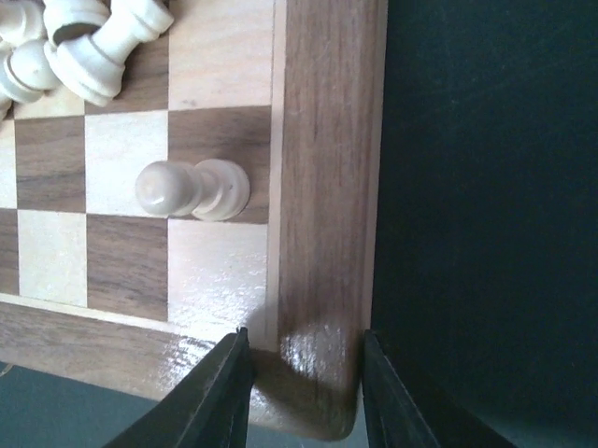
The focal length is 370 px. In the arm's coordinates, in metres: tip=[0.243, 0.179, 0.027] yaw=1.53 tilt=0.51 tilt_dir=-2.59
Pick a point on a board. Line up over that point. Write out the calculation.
Board: pixel (117, 294)
Going straight down, the gripper lands at: (305, 352)
Error right in the picture ≈ -0.057 m
Error up in the picture ≈ 0.013 m
Picture right, in the arm's axes = (cos(yaw), sin(yaw)) = (cos(1.53), sin(1.53)) = (0.041, 0.999)
Picture up, in the arm's axes = (-sin(yaw), cos(yaw)) = (-0.999, 0.041)
Move = error right · picture right + error up · picture up = -0.057 · (0.041, 0.999) + 0.013 · (-0.999, 0.041) = (-0.015, -0.056) m
Goal = tip + move = (0.243, 0.179) + (-0.015, -0.056) = (0.228, 0.123) m
Length of the move = √((-0.015)² + (-0.056)²) = 0.058 m
Lined up before moving (within 0.02 m)? 0.058 ≥ 0.02, so no
